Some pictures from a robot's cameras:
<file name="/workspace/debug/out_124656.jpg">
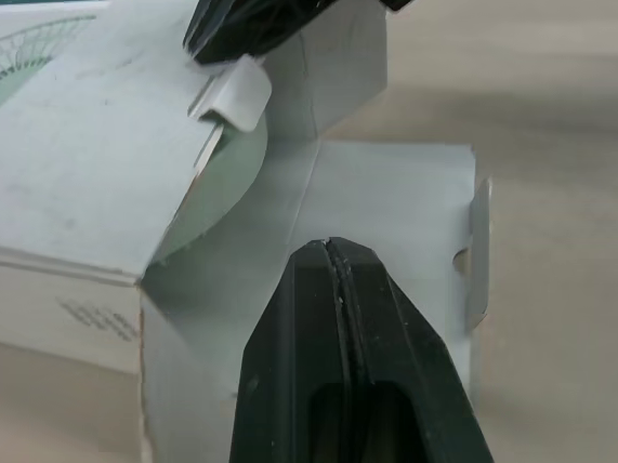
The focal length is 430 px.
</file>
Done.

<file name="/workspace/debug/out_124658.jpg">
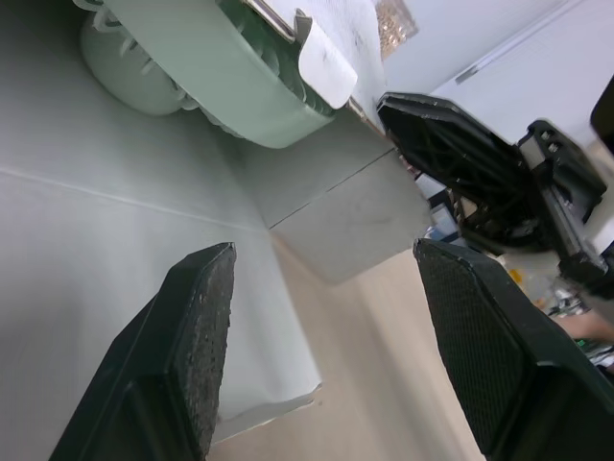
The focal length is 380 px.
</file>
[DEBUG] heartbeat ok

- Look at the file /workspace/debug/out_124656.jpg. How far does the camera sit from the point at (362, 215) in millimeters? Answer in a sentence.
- Measured from the camera, the point at (362, 215) is 215 mm away.
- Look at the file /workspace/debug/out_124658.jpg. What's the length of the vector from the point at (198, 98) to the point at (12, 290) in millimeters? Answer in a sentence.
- In the real scene, the point at (198, 98) and the point at (12, 290) are separated by 74 mm, point to point.
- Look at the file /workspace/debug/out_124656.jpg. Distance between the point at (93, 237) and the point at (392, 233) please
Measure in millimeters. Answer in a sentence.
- The actual distance between the point at (93, 237) and the point at (392, 233) is close to 136 mm.
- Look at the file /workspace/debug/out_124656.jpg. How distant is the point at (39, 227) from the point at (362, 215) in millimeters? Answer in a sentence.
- Measured point to point, the point at (362, 215) and the point at (39, 227) are 143 mm apart.
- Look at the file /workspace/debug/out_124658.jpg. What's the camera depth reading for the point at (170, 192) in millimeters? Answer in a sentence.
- From the lens, the point at (170, 192) is about 156 mm away.
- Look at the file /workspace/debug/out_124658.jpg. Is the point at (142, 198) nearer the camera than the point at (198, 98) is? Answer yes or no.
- No.
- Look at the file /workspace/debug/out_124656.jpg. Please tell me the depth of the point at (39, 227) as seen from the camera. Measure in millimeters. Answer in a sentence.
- The photo places the point at (39, 227) at a depth of 112 mm.
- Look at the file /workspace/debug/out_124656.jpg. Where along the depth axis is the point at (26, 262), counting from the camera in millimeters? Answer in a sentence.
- By my estimate, the point at (26, 262) is 116 mm from the camera.
